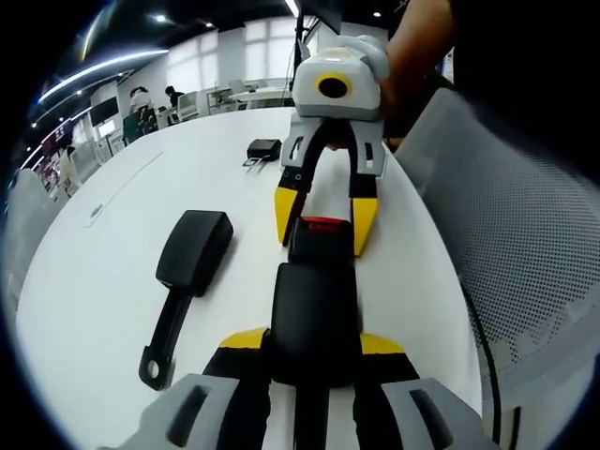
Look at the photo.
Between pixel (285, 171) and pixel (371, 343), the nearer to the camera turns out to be pixel (371, 343).
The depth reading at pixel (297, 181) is 6.7 inches.
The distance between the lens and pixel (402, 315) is 5.3 inches.
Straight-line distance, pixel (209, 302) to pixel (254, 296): 1.4 inches.
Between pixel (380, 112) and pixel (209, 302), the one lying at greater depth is pixel (380, 112).
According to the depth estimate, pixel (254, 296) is 5.6 inches from the camera.
